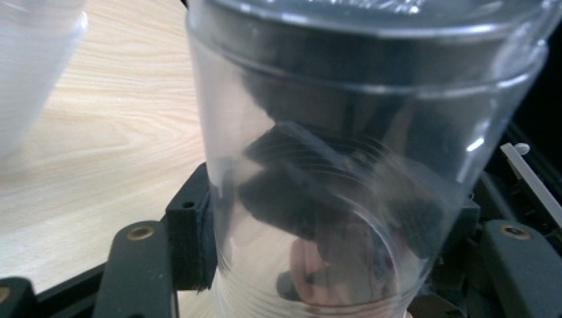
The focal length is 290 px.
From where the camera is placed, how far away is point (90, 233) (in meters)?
0.173

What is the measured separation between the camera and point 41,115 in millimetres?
196

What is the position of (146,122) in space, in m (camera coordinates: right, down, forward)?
(-0.127, -0.035, 0.270)

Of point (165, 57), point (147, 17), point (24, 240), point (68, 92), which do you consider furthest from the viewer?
point (147, 17)

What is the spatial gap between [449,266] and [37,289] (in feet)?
0.586

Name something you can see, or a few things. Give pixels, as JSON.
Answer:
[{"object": "clear plastic cup", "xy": [332, 166]}]

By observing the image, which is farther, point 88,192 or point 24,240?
point 88,192

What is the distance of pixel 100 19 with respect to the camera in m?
0.318

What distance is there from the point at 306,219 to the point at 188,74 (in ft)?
1.234

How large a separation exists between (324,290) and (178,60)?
397 millimetres

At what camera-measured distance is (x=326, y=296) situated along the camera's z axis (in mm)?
71

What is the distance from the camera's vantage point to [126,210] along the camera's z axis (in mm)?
200

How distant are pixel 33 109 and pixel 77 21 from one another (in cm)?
5.0

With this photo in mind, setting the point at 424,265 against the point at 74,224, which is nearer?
the point at 424,265

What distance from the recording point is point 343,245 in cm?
6.8

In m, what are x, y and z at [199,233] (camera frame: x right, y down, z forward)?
(-0.021, 0.019, 0.073)

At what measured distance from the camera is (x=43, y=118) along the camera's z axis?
195 millimetres

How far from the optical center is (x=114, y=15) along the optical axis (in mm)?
347
